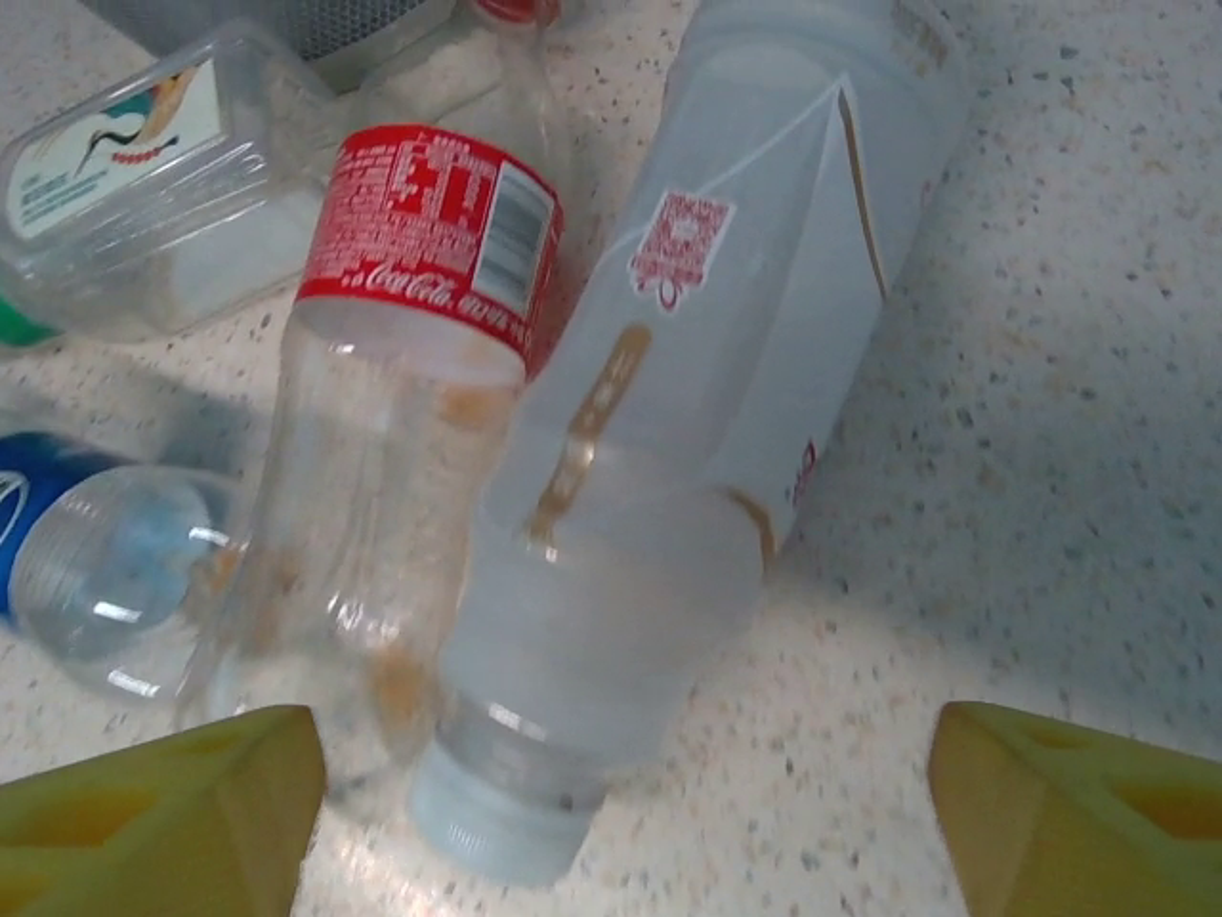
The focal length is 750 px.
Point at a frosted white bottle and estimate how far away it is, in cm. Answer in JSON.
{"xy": [657, 457], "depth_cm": 13.9}
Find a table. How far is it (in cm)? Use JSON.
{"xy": [1070, 383], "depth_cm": 18.1}
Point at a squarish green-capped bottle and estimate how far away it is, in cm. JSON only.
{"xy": [132, 172], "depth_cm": 20.4}
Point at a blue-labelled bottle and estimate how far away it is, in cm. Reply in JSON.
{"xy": [86, 554], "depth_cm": 18.4}
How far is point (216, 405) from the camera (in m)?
0.254
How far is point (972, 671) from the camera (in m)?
0.173
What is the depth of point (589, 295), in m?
0.155
